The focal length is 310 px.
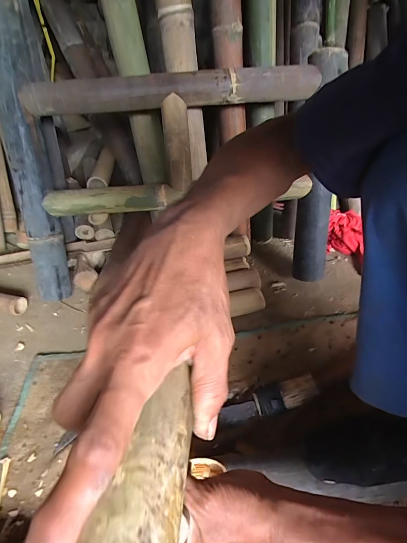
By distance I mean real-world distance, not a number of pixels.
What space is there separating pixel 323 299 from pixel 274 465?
1.405 ft

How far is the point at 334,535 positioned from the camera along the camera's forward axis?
256 millimetres

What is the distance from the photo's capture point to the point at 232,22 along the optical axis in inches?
25.78

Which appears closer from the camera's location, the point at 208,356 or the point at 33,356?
the point at 208,356

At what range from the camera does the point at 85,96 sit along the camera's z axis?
608mm

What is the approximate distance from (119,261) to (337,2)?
37.28 inches

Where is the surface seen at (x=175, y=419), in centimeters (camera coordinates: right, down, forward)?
(-1.6, 8.4, 17.6)

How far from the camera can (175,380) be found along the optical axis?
19.1cm

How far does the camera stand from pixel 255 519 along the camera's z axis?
0.889 ft

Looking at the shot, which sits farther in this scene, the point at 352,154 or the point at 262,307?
the point at 262,307

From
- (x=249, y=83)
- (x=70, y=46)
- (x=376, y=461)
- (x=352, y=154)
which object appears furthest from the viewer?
(x=70, y=46)

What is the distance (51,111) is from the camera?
627 millimetres

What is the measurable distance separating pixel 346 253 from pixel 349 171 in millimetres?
630

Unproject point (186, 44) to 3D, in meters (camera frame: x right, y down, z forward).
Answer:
(-0.036, -0.485, 0.657)

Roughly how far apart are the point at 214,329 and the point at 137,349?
0.049 meters

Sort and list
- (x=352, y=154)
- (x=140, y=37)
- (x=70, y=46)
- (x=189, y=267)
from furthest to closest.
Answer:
(x=70, y=46), (x=140, y=37), (x=352, y=154), (x=189, y=267)

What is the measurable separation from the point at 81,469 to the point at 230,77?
0.692 m

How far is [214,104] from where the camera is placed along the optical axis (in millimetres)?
666

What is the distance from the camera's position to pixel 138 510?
139mm

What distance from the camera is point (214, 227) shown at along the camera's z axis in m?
0.209

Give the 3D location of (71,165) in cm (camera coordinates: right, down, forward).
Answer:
(-46.9, -37.7, 109.5)

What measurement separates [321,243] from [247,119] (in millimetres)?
345

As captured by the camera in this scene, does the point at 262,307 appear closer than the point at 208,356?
No
